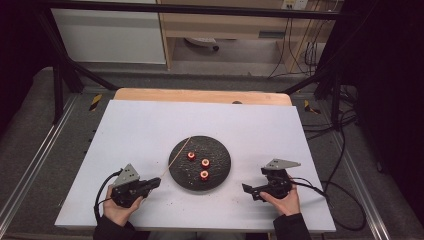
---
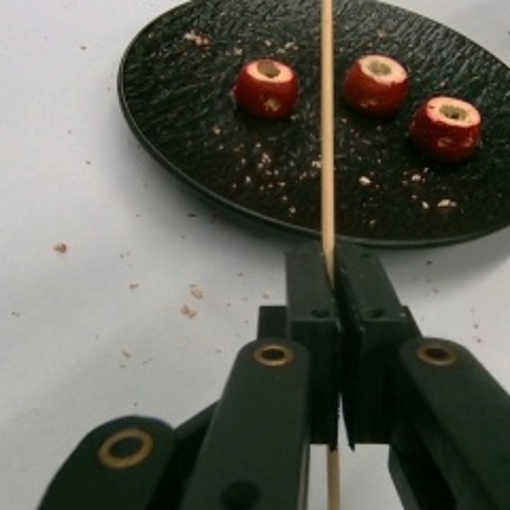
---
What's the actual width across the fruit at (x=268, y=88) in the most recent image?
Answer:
2.9 centimetres
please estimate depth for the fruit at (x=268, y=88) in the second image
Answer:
20.9 centimetres
